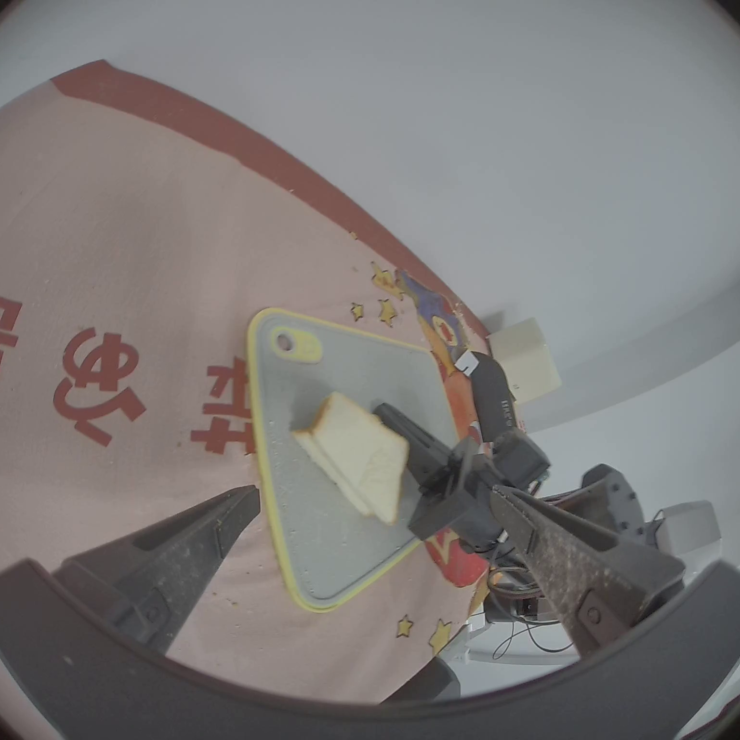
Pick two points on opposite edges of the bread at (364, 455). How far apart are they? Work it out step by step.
Physical size ≈ 5.1 cm
Edge pixels: (336, 485), (391, 429)
Apparent size = √((391 − 336)² + (485 − 429)²) = 78 px
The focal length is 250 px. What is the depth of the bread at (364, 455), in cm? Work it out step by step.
Depth = focal length × physical size / apparent size = 250 × 5.1 / 78 = 16.3 cm
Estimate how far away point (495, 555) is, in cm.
14.7
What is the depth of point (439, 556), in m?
0.20
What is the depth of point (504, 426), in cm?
35.8
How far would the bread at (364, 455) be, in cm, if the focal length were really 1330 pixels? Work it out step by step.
Depth = focal length × physical size / apparent size = 1330 × 5.1 / 78 = 87.0 cm
